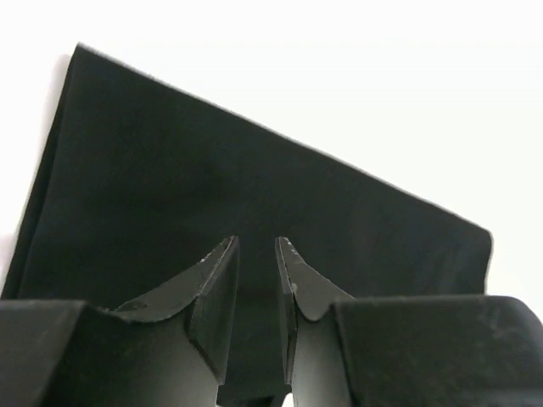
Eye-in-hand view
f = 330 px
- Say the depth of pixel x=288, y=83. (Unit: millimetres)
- 205mm
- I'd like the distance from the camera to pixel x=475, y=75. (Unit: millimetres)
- 330mm
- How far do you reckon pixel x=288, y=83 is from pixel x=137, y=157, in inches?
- 4.1in
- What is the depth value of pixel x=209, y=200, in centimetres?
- 18.5cm
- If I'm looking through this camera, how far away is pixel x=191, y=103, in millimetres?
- 172mm
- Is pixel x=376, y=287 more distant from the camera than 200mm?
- Yep
